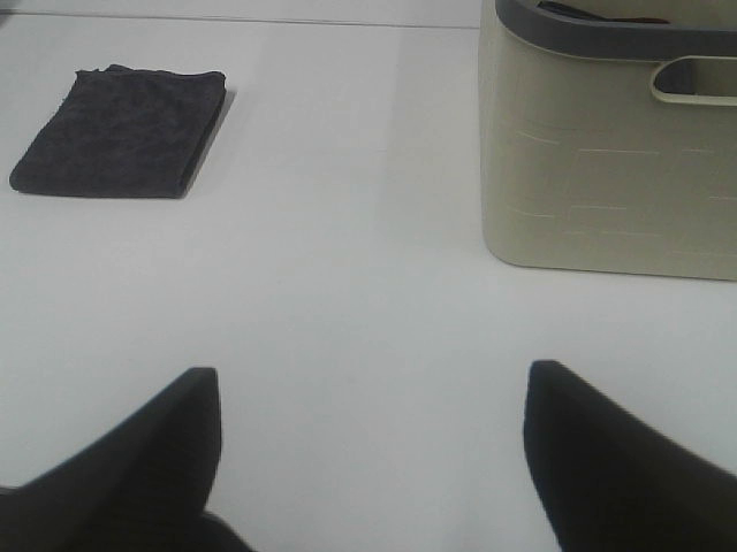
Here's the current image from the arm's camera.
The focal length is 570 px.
farther from viewpoint the spot at pixel (451, 507) vs the spot at pixel (29, 365):
The spot at pixel (29, 365).
camera-to-spot at pixel (731, 435) distance:
354 millimetres.
the spot at pixel (523, 176) camera distance:
365 millimetres.
the spot at pixel (502, 436) observed depth:
358 millimetres.
the spot at pixel (278, 490) depth:
340 millimetres.
camera range to the spot at pixel (433, 520):
328 millimetres.
